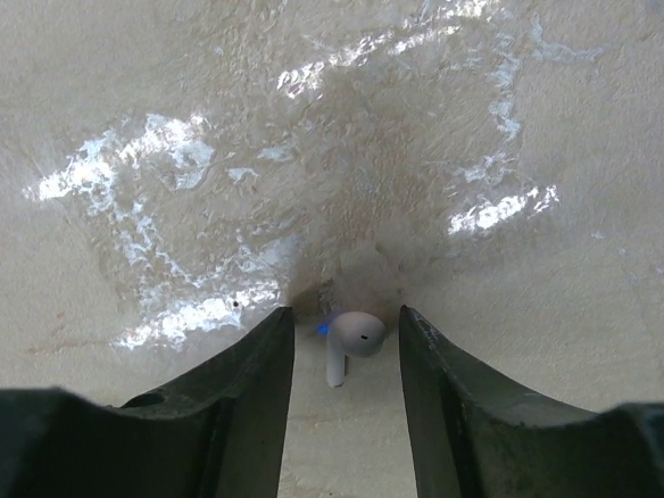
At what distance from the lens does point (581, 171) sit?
0.130 metres

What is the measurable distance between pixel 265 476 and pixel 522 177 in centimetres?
10.7

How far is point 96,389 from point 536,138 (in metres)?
0.176

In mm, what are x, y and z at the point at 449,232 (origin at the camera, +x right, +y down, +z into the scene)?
(37, -5, 139)

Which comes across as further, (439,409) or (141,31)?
(141,31)

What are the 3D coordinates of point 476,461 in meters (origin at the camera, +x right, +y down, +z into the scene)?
(0.020, 0.029, 0.059)

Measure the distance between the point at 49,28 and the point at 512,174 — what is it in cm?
14.0

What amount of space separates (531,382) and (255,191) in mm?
115

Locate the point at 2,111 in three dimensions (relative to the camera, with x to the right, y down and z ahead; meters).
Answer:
(-0.100, -0.042, 0.140)

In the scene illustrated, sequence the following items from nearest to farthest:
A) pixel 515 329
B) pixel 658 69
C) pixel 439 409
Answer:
pixel 439 409, pixel 658 69, pixel 515 329

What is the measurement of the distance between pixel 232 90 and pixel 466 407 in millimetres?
108

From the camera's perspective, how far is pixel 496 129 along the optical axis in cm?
12.9

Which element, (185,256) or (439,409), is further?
(185,256)

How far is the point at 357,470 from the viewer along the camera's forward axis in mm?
171

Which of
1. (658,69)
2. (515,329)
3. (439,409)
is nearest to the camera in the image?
(439,409)

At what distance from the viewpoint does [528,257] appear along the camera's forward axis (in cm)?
14.0

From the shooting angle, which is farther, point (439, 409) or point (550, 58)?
point (550, 58)

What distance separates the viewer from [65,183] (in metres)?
0.145

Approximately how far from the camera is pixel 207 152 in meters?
0.138

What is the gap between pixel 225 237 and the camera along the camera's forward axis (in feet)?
0.480

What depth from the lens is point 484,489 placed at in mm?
59

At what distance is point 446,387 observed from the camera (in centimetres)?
8.0
